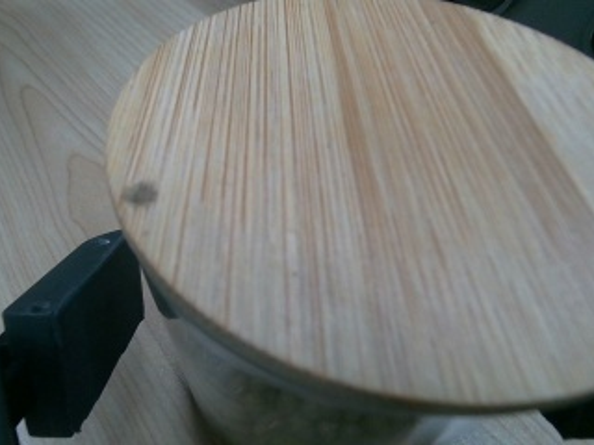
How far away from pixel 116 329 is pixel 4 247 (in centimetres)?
8.0

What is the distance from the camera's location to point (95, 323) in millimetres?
71

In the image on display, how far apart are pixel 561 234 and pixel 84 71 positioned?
19.9cm

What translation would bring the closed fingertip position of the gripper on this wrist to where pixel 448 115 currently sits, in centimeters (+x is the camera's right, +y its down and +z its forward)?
(2.3, -2.3, -5.0)

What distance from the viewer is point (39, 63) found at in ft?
0.603

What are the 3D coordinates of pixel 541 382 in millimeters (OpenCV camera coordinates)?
(22, 15, 39)

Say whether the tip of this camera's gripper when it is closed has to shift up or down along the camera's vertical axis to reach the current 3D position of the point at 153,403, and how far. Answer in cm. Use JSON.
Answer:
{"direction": "down", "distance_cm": 4.3}

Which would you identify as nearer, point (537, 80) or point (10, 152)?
point (537, 80)

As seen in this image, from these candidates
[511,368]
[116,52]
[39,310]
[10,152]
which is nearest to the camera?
[511,368]

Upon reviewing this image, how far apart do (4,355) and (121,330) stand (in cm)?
2.3

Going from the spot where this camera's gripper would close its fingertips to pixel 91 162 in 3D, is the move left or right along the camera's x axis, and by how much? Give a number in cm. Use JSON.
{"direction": "left", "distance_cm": 7.6}

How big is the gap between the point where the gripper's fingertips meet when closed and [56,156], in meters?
0.100

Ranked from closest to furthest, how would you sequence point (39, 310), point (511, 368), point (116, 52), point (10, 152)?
point (511, 368)
point (39, 310)
point (10, 152)
point (116, 52)

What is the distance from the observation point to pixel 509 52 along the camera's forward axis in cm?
7.5

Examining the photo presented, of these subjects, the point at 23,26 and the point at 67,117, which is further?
the point at 23,26

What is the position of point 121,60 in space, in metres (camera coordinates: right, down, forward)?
(-0.085, -0.079, 0.190)

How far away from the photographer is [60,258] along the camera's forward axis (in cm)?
12.7

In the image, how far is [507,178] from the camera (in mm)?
56

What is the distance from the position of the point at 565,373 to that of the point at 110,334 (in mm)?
72

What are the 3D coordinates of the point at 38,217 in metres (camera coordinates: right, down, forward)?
(-0.090, -0.002, 0.134)

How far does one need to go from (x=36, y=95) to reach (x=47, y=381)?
153 millimetres

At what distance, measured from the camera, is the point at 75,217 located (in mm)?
133

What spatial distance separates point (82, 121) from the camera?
158mm

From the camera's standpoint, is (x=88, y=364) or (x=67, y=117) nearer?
(x=88, y=364)

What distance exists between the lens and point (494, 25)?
0.082 metres

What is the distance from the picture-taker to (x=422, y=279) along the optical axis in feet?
0.148

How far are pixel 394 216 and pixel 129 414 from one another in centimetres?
9.6
